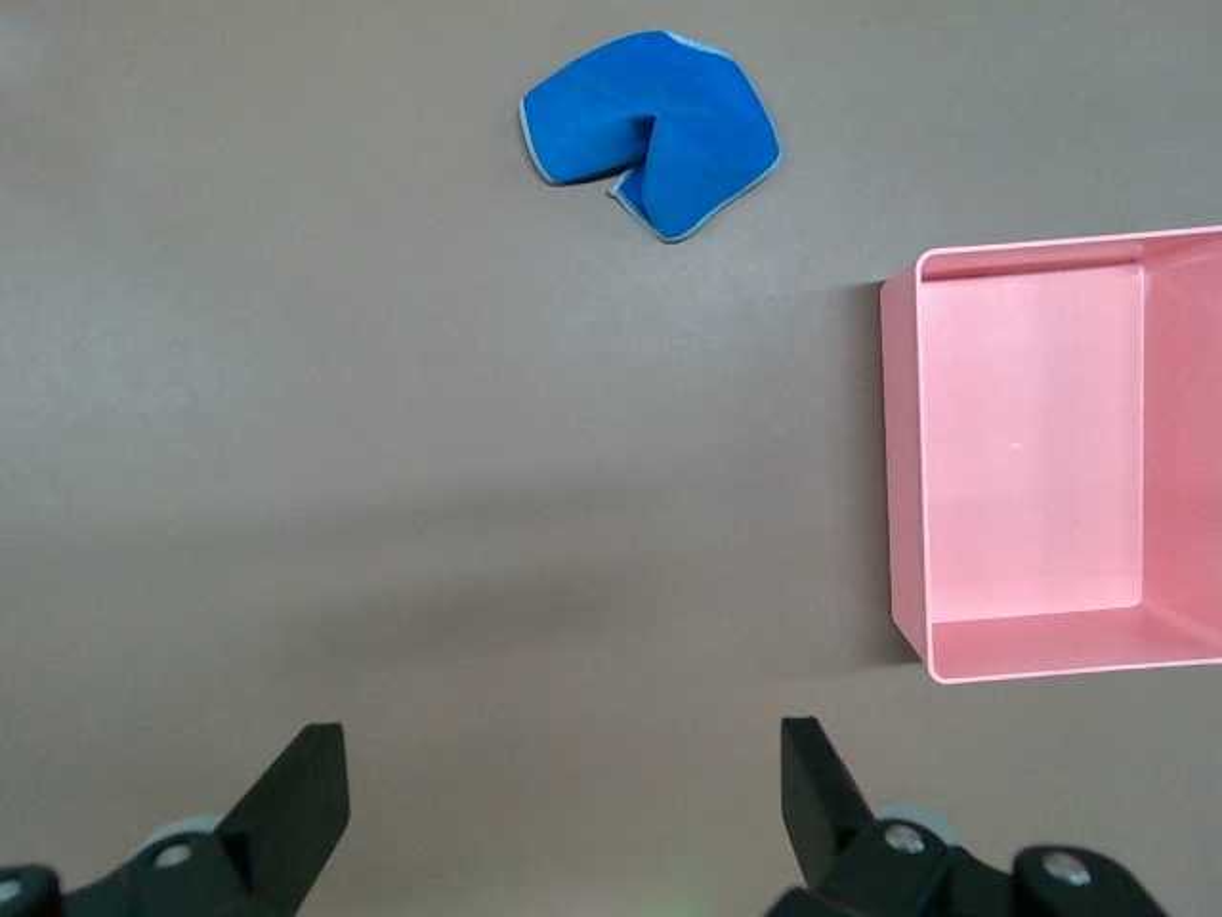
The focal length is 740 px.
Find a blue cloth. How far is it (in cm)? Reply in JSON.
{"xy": [653, 130], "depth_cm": 56.2}
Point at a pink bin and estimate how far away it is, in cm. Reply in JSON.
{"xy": [896, 480], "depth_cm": 61.2}
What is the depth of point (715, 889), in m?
0.687
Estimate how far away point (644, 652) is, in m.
0.659
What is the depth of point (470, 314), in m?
0.624
